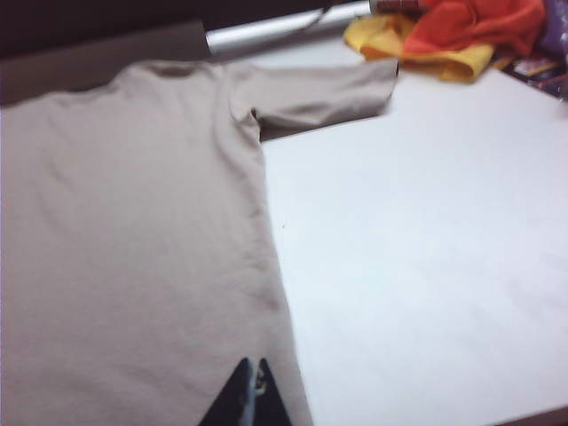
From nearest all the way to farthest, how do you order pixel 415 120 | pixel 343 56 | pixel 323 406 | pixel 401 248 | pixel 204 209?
pixel 323 406
pixel 401 248
pixel 204 209
pixel 415 120
pixel 343 56

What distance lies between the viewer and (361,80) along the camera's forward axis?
53.6cm

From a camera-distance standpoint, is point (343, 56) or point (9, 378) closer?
point (9, 378)

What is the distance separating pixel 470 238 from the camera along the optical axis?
0.306 meters

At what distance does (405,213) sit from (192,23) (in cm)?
51.4

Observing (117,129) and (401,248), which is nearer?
(401,248)

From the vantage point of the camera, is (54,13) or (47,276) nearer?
(47,276)

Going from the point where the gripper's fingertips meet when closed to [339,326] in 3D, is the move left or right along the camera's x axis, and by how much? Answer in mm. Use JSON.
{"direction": "right", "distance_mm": 42}

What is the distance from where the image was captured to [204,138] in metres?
0.475

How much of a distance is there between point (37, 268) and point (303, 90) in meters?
0.374

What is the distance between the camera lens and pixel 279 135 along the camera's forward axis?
0.459 m

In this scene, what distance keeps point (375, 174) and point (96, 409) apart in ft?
0.938

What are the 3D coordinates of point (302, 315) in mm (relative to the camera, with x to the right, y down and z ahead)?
(9, 70, 273)

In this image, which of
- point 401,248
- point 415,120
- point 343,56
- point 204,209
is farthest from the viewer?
point 343,56

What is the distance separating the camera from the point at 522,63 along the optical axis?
517 mm

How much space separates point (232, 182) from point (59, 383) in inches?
8.52

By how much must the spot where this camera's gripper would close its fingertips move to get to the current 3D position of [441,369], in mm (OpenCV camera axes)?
(97, 54, 139)

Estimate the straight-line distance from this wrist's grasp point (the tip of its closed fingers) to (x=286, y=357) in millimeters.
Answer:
166

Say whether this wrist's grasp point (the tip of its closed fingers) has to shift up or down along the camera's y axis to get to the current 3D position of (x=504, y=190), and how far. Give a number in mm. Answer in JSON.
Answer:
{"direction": "up", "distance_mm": 55}

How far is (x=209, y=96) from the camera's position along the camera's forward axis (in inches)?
22.33

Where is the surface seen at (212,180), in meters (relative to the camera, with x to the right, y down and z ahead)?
(-0.077, -0.031, 0.406)

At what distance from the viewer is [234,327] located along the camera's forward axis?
27.3 cm

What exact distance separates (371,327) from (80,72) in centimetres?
64.8

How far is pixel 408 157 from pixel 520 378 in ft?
0.735

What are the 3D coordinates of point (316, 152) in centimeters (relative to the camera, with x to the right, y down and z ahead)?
(2.9, -6.2, 42.2)

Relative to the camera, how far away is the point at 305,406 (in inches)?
8.99

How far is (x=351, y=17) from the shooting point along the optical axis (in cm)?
73.5
